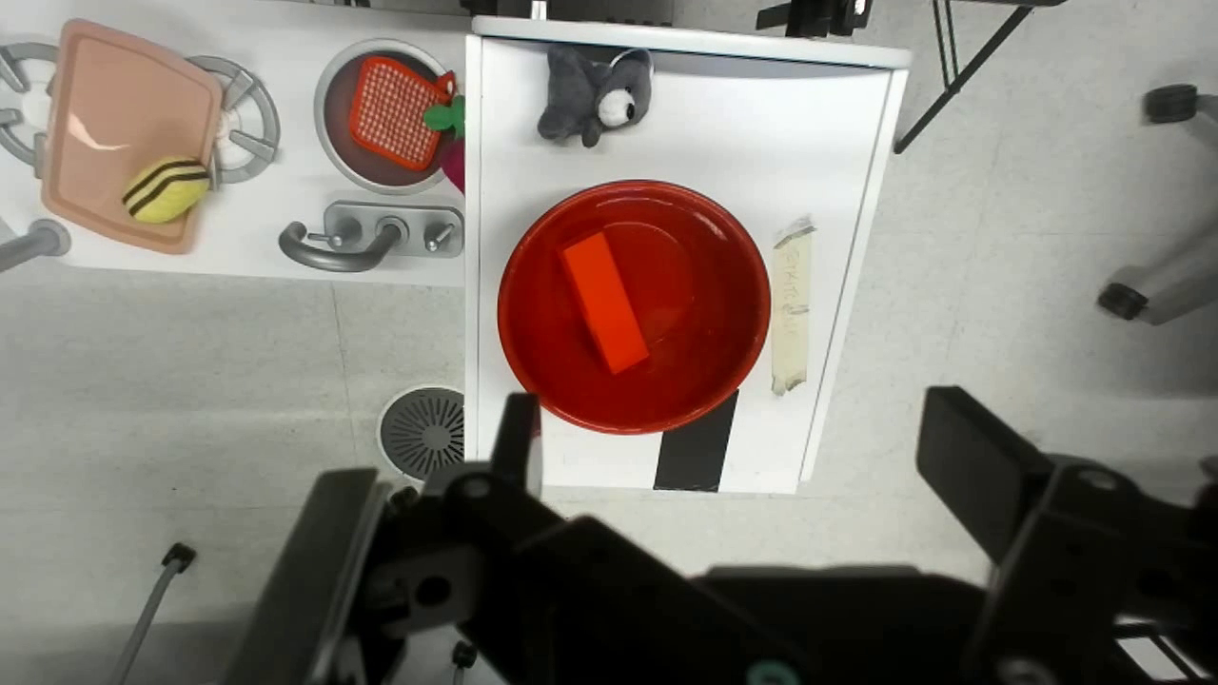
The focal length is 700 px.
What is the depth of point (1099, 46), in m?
1.22
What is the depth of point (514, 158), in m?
0.42
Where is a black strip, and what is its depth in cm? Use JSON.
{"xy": [699, 452], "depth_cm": 49.6}
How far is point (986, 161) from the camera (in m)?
1.28
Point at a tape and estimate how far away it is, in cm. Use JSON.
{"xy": [792, 309], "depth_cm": 45.9}
